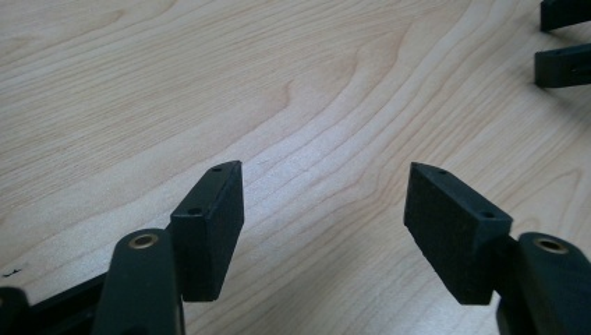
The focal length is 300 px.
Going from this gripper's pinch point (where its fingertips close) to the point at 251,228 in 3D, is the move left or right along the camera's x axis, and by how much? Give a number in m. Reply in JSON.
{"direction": "left", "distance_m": 0.028}

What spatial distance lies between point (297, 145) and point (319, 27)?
0.093m

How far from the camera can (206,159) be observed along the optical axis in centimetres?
13.5

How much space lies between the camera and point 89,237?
0.369ft

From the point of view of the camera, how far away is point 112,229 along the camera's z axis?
0.378ft

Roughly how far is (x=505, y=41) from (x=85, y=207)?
0.275 metres

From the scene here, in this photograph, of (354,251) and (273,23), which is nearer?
(354,251)

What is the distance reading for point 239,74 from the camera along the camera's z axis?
0.163m

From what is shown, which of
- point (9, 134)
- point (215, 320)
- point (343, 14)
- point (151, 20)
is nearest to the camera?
point (215, 320)

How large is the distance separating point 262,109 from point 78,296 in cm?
11.1

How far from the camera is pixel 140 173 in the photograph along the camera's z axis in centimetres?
12.8

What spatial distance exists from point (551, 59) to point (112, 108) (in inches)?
9.61

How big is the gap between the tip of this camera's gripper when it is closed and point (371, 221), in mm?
34

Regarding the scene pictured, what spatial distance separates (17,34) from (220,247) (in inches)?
6.71

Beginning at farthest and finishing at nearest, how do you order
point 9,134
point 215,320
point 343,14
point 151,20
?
point 343,14
point 151,20
point 9,134
point 215,320

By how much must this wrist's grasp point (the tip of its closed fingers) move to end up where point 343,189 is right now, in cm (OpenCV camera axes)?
(1.2, 0.2, 2.5)

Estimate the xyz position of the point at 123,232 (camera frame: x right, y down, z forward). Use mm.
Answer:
(-66, 25, 115)

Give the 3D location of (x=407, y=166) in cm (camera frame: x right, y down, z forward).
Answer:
(5.5, -0.1, 14.9)

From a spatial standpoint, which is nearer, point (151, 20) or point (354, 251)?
point (354, 251)

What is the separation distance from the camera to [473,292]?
7.2cm

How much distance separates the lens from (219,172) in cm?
9.2

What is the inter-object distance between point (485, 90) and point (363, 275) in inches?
5.69

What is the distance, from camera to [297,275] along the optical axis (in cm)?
11.7

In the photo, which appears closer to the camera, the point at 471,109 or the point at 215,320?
the point at 215,320

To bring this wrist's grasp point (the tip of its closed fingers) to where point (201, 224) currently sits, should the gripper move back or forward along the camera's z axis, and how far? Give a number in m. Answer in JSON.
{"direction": "back", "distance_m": 0.044}

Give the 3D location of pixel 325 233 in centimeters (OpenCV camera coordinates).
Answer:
(1.2, 2.8, 12.7)

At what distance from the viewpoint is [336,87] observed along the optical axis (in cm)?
16.8
